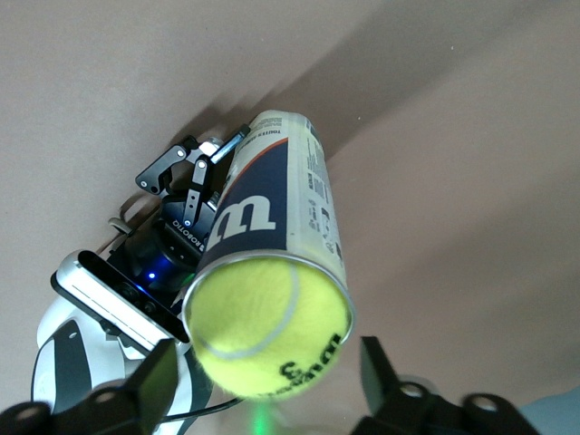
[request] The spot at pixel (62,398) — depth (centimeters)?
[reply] Roughly 31.3 centimeters.
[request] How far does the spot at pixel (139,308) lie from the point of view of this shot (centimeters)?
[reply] Roughly 28.7 centimeters.
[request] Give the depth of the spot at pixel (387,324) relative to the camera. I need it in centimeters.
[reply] Roughly 50.0 centimeters.
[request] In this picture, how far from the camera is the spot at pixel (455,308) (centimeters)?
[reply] Roughly 47.7 centimeters.
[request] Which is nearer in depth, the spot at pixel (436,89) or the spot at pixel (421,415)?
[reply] The spot at pixel (421,415).
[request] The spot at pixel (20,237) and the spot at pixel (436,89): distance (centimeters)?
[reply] Roughly 46.2 centimeters.
